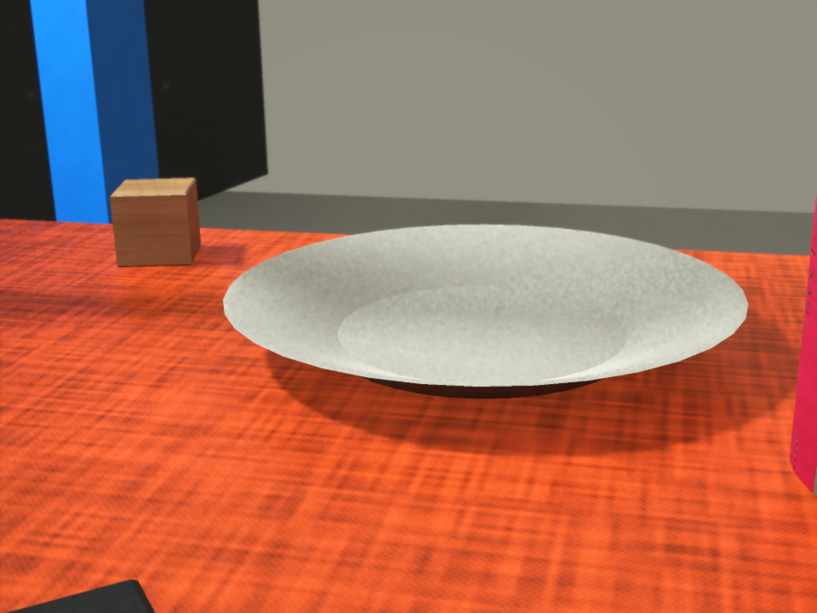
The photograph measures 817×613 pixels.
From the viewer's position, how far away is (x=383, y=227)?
432.2cm

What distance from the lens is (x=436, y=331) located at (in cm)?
41.8

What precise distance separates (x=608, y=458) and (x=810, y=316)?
72 mm

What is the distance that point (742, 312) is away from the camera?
38.4 cm

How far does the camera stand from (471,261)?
0.48 metres

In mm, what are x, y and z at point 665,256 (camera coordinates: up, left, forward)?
(20, -106, 455)

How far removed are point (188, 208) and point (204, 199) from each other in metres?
4.41

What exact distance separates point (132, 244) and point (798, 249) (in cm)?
374.7

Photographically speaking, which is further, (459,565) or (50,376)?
(50,376)

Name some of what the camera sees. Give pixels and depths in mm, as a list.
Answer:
- cube (156, 222): 515 mm

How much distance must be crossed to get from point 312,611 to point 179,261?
0.969ft

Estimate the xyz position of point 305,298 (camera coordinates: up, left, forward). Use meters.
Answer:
(0.003, 0.041, 0.436)

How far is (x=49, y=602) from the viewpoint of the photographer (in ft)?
0.76

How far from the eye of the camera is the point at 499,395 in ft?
1.19

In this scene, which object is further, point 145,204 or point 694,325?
point 145,204

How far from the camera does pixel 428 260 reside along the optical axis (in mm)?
483

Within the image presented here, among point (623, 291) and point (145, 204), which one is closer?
point (623, 291)

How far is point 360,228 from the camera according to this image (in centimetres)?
431.5
